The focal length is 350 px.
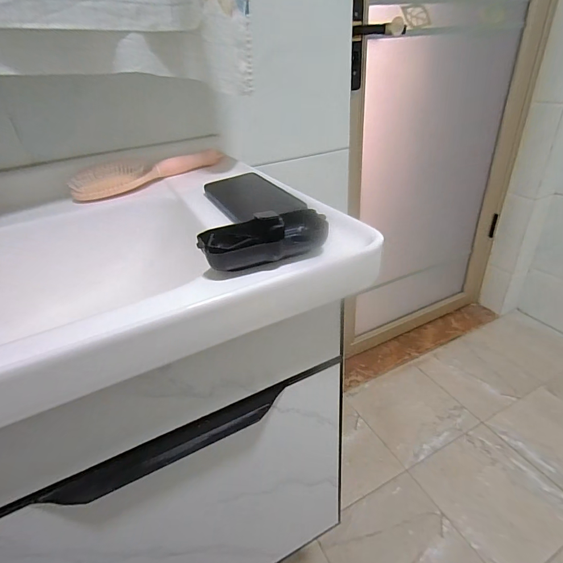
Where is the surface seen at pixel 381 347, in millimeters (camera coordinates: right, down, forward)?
(363, 241, 1284)

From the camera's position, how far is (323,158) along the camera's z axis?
30.43 inches

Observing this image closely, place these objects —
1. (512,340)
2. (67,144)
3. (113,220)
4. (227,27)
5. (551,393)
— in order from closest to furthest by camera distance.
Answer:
1. (227,27)
2. (113,220)
3. (67,144)
4. (551,393)
5. (512,340)

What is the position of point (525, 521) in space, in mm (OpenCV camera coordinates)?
(562, 553, 814)

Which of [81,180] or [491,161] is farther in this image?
[491,161]

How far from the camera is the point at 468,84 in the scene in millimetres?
1021

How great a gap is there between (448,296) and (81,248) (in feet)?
4.103

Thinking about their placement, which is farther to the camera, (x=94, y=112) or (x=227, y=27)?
(x=94, y=112)

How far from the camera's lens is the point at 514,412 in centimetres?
104.0

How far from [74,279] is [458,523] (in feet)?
3.136

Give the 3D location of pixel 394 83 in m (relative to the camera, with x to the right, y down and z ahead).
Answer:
(0.330, -0.579, 1.032)

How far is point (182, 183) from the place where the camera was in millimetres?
560

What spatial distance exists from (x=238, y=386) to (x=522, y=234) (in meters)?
1.285

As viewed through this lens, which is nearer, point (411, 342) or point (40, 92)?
point (40, 92)

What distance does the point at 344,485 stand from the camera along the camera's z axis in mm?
950

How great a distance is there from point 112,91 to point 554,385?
4.641 feet

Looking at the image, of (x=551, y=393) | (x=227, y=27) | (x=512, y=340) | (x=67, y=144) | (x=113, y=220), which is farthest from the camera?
(x=512, y=340)

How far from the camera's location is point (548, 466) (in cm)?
90.1

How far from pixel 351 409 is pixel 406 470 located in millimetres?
233

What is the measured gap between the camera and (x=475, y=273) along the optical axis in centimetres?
136.2

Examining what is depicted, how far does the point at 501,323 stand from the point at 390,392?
22.89 inches

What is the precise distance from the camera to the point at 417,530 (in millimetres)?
811

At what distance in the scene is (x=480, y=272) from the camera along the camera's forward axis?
136.3 centimetres
